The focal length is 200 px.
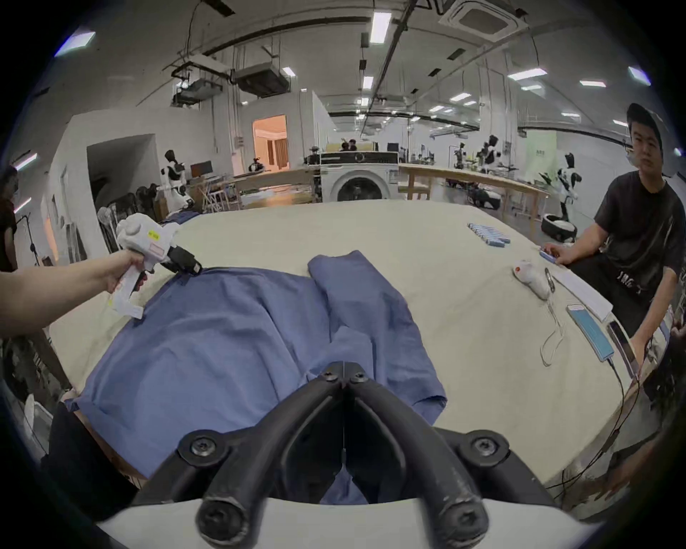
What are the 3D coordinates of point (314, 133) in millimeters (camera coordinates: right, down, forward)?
(-847, -4258, 5168)

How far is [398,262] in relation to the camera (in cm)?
44.7

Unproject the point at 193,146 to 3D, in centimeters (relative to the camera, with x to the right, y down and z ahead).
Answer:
(-407.4, -350.6, 380.1)

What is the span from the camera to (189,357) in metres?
0.220

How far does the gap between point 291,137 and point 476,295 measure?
260.23 inches

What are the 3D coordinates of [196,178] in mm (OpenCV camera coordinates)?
(-3800, -2492, 3988)

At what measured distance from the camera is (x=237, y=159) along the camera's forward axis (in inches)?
195.10

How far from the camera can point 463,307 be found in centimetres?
30.7

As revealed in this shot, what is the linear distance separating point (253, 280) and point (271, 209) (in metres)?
0.742

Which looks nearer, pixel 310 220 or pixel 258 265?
pixel 258 265

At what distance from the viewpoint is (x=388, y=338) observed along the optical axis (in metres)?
0.250

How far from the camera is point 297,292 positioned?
13.32 inches

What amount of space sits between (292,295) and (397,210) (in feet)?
2.234

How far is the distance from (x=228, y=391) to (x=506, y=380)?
34.8 centimetres

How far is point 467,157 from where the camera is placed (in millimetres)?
4859

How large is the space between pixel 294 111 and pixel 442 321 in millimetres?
6797

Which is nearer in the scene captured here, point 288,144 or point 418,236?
point 418,236

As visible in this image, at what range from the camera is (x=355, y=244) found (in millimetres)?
538

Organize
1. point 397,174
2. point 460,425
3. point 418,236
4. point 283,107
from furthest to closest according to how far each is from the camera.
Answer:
point 283,107, point 397,174, point 418,236, point 460,425

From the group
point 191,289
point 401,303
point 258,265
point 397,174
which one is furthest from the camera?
point 397,174

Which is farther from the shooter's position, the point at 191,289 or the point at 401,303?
the point at 191,289

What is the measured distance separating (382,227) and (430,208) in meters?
0.393

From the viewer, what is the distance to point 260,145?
529.4 cm
